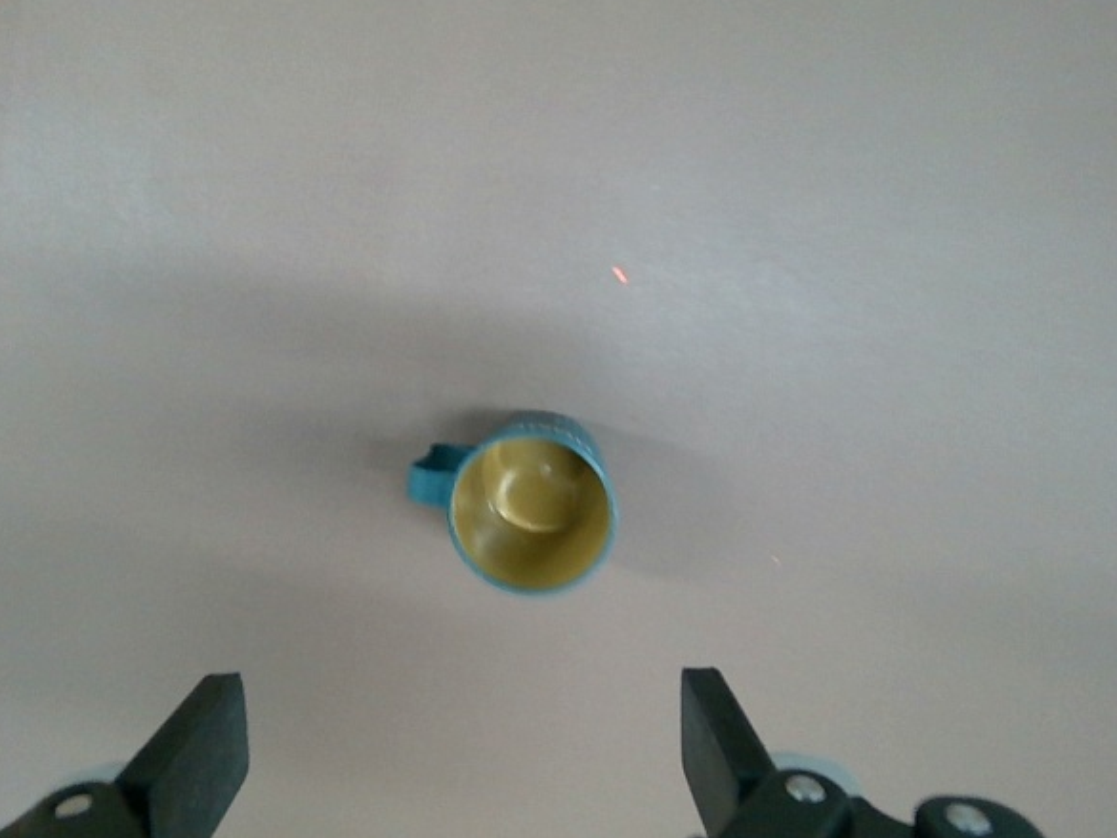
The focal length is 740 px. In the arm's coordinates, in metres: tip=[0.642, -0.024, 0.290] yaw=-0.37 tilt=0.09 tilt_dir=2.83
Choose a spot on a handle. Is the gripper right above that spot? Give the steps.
Handle: pixel (434, 476)
Going straight down, the gripper lands at: (533, 456)
Offset right in the picture ~ -0.046 m
Offset up in the picture ~ 0.003 m
Picture right, in the arm's axes = (cos(yaw), sin(yaw)) = (cos(-0.37), sin(-0.37)) = (0.932, -0.362)
Picture up, in the arm's axes = (-sin(yaw), cos(yaw)) = (0.362, 0.932)
Move = offset right * picture right + offset up * picture up = -0.046 * (0.932, -0.362) + 0.003 * (0.362, 0.932) = (-0.042, 0.019) m
Goal = tip + move = (0.642, -0.024) + (-0.042, 0.019) = (0.600, -0.005) m
Length of the move = sqrt((-0.042)**2 + 0.019**2) = 0.046 m
Lined up (within 0.02 m)? 0.046 >= 0.02, so no
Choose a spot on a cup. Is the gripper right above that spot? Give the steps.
Cup: pixel (527, 495)
Going straight down, the gripper lands at: (533, 456)
Offset right in the picture ~ -0.003 m
Offset up in the picture ~ -0.024 m
Picture right, in the arm's axes = (cos(yaw), sin(yaw)) = (cos(-0.37), sin(-0.37)) = (0.932, -0.362)
Picture up, in the arm's axes = (-sin(yaw), cos(yaw)) = (0.362, 0.932)
Move = offset right * picture right + offset up * picture up = -0.003 * (0.932, -0.362) + (-0.024) * (0.362, 0.932) = (-0.011, -0.021) m
Goal = tip + move = (0.642, -0.024) + (-0.011, -0.021) = (0.631, -0.045) m
Length of the move = sqrt((-0.011)**2 + (-0.021)**2) = 0.024 m
Lined up (within 0.02 m)? 0.024 >= 0.02, so no
